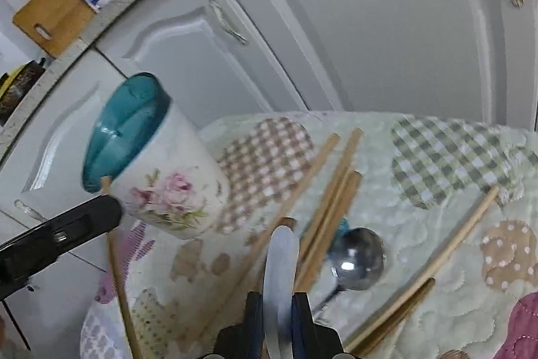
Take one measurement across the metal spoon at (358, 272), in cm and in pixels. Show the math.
Physical span ≈ 3.3 cm
Edge pixels: (331, 266), (380, 277)
Span in pixels = √((380 − 331)² + (277 − 266)²) = 50 px
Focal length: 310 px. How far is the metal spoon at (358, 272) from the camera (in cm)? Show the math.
Depth = focal length × physical span / span in pixels = 310 × 3.3 / 50 = 20.5 cm
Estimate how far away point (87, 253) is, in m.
0.690
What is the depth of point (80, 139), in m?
0.633
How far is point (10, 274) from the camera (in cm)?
9.5
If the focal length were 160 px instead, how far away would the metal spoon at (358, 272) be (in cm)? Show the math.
Depth = focal length × physical span / span in pixels = 160 × 3.3 / 50 = 10.6 cm
